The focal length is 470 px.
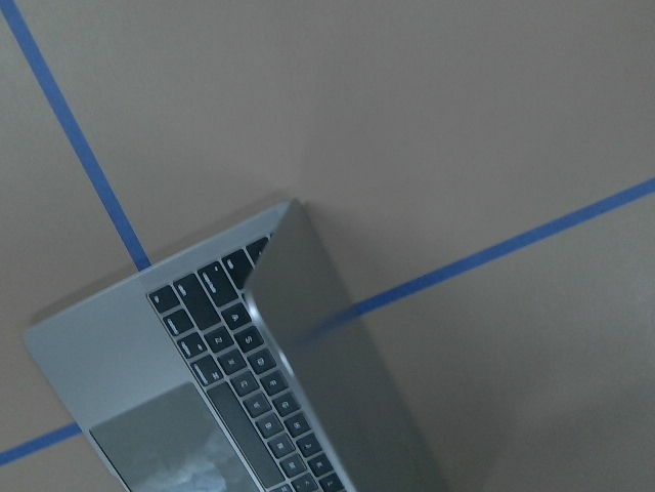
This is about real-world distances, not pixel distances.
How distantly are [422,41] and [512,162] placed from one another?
4.03 inches

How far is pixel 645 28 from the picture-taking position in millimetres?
314

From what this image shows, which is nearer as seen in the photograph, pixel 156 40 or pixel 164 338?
pixel 156 40

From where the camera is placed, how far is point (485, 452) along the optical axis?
381mm

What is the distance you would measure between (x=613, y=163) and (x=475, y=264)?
11.8cm

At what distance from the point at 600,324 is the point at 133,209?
0.351 meters

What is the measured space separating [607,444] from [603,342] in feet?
0.297

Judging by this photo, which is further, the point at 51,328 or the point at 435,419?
the point at 435,419

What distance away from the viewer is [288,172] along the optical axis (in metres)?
0.322

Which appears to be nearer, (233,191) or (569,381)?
(233,191)

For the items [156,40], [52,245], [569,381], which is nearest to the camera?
[156,40]

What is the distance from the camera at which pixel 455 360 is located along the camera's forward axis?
0.361 metres

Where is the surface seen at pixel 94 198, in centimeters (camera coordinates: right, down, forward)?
(-15.7, -3.3, 32.0)

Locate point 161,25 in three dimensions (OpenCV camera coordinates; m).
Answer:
(-0.105, -0.140, 0.299)

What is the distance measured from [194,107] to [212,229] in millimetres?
81

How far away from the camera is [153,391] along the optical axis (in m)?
0.342

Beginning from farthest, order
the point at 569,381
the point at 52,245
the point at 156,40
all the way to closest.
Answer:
the point at 569,381
the point at 52,245
the point at 156,40

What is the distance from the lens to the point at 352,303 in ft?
1.127

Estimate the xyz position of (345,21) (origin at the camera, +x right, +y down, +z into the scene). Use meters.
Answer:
(0.011, -0.145, 0.304)

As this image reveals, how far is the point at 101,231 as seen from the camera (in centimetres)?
32.5

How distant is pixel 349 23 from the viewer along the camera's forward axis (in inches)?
11.98

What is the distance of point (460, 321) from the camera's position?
35.4 cm

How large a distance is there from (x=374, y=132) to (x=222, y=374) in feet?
0.656
